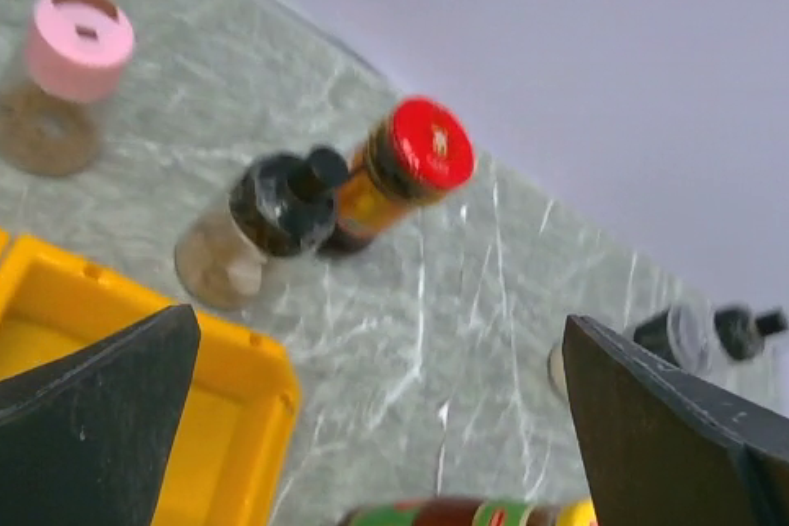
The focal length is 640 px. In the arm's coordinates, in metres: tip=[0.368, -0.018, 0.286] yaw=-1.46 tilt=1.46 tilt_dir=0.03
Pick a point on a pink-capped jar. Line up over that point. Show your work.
Pink-capped jar: pixel (77, 74)
Going straight down, the gripper lands at: (81, 491)
Offset right in the image ≈ -0.074 m
Offset up in the image ≈ 0.172 m
Image right, in the arm's axes = (cos(yaw), sin(yaw)) = (cos(-1.46), sin(-1.46)) = (0.111, -0.994)
Image up, in the arm's axes = (-sin(yaw), cos(yaw)) = (0.994, 0.111)
Move = offset right · image right + offset up · image up = -0.074 · (0.111, -0.994) + 0.172 · (0.994, 0.111) = (0.163, 0.093) m
New position = tip + move = (0.368, -0.018) + (0.163, 0.093) = (0.531, 0.075) m
Length of the move = √(0.163² + 0.093²) = 0.188 m
Lined up already (within 0.02 m)? 0.188 ≥ 0.02, so no
